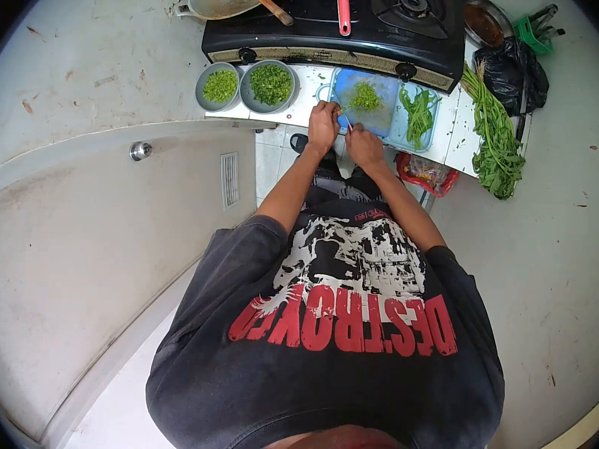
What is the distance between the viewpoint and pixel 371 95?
1.708 ft

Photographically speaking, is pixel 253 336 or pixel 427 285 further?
pixel 427 285

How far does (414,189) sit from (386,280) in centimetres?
126.0

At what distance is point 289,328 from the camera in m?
0.22

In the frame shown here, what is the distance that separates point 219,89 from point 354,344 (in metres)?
0.74

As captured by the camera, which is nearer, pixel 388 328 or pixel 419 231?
pixel 388 328

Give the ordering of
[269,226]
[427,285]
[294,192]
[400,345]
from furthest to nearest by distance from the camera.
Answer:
[294,192] → [269,226] → [427,285] → [400,345]

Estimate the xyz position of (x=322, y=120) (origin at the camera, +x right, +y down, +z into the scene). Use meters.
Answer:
(0.053, -0.246, 0.503)

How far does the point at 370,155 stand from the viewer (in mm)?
505

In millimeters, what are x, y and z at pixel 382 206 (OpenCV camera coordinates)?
(177, -39, 474)

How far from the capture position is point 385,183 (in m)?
0.47

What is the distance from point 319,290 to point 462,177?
1052 mm

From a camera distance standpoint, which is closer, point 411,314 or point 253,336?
point 253,336

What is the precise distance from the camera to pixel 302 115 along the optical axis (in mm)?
611

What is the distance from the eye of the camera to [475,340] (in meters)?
0.18

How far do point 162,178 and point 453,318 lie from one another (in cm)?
94.6

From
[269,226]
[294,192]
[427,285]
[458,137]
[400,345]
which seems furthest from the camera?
[458,137]

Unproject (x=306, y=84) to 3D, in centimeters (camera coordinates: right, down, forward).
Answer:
(1.8, -40.5, 57.8)

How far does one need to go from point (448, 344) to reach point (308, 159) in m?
0.42

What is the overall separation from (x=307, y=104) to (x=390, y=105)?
0.23m

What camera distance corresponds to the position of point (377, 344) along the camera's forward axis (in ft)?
0.66

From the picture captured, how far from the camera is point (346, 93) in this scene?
0.54 metres

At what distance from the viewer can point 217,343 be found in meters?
0.21
